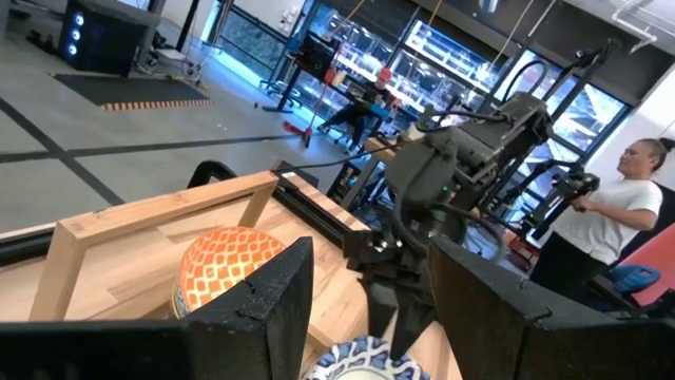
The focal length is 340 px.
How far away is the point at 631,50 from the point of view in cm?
373.3

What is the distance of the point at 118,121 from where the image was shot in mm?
2525

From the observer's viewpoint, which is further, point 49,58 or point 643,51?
point 643,51

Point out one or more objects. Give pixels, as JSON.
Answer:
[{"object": "person", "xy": [633, 201]}]

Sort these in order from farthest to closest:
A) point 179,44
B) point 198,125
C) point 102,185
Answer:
point 179,44 > point 198,125 > point 102,185

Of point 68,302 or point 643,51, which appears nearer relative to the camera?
point 68,302

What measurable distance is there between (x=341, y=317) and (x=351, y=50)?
4.560 meters

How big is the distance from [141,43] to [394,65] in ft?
9.691

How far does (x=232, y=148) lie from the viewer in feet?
10.408

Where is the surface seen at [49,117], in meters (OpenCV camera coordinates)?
(-1.842, -0.478, 2.130)

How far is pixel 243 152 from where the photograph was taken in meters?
3.229

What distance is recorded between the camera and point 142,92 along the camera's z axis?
3.245 m

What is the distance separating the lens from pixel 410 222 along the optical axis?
1.155ft

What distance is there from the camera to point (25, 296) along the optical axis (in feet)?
1.077

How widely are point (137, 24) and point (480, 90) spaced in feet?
12.645

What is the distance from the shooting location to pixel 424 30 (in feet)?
14.354

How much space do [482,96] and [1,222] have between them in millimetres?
4543

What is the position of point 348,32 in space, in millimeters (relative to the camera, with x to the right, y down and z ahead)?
(106, -2167, 4573)
